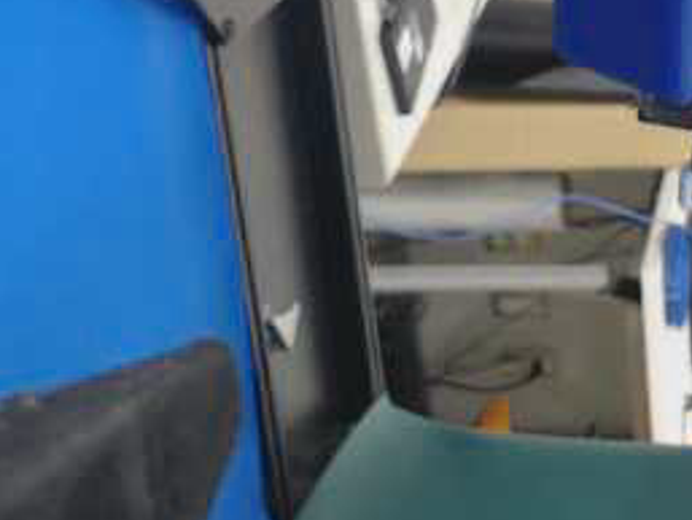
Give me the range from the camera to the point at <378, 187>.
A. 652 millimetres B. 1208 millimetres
B.
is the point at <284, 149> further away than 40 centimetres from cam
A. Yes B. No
A.
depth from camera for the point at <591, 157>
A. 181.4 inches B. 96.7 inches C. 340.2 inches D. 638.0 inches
B.
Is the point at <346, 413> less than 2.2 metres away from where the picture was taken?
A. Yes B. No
A.
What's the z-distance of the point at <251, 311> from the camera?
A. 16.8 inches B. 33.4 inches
B.
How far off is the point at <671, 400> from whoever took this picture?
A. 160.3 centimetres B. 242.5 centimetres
B.
